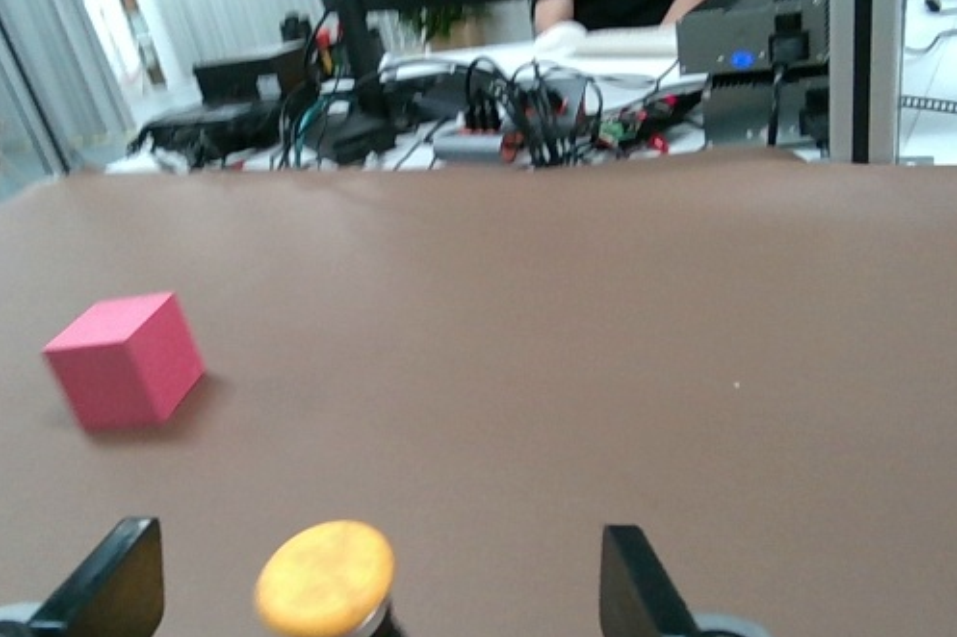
* **the pink cube @ column 126, row 362 horizontal offset from tool tip:** 16.4 centimetres to the left
* **the pink cube @ column 126, row 362 along-axis offset from fingertips:** 26.1 centimetres
